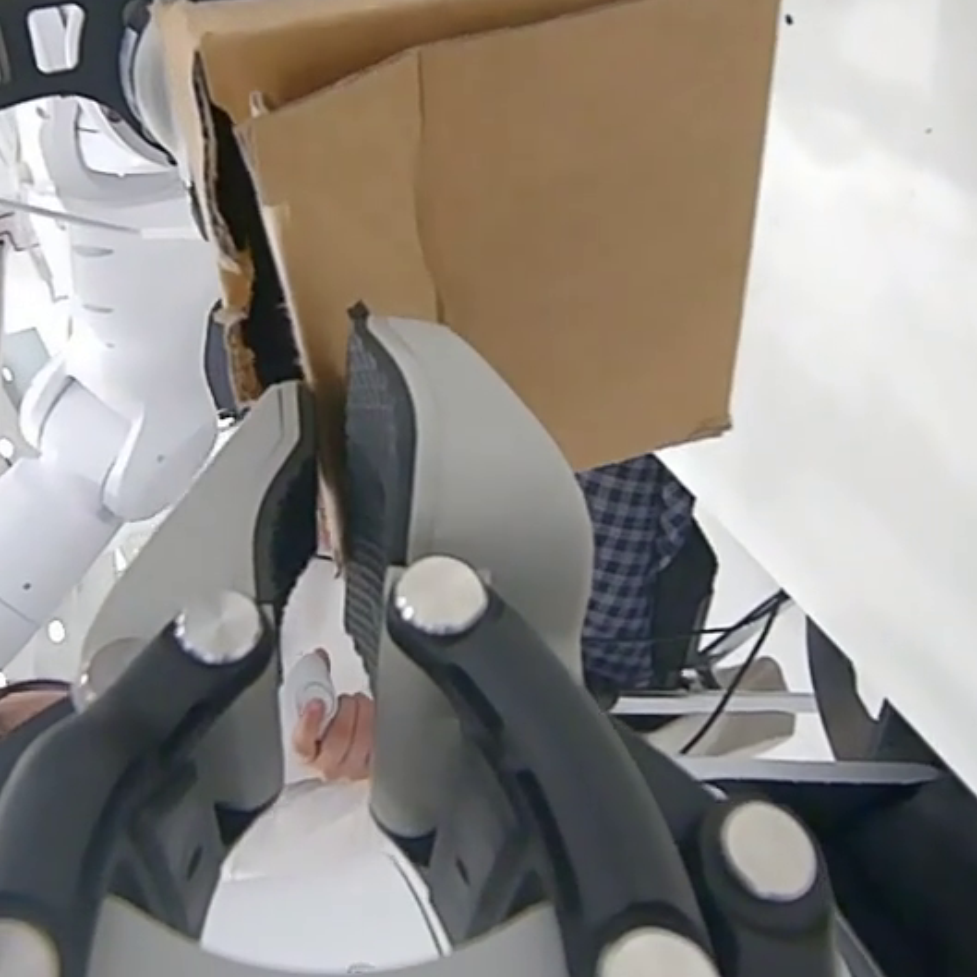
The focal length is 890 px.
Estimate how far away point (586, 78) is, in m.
0.123
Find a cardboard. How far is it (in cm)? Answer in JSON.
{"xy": [518, 152], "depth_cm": 12.7}
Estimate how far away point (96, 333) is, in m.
0.460
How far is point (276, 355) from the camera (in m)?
0.156
